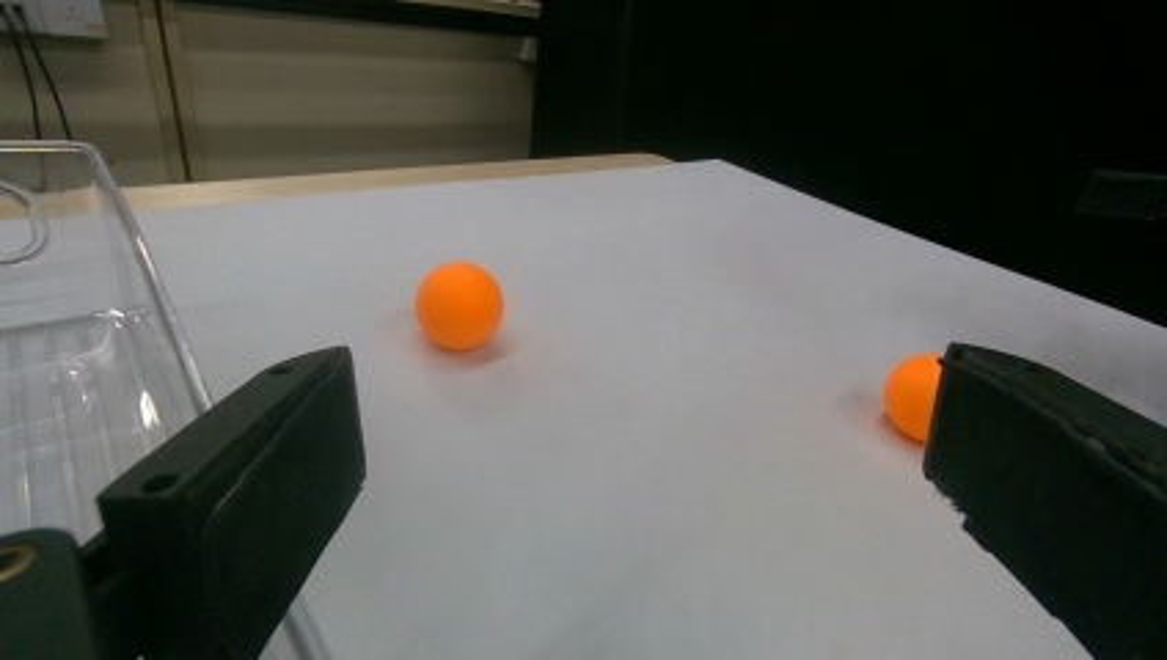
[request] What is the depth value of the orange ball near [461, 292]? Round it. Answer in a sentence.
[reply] The depth of the orange ball near [461, 292] is 0.26 m.
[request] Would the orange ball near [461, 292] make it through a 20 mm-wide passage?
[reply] No
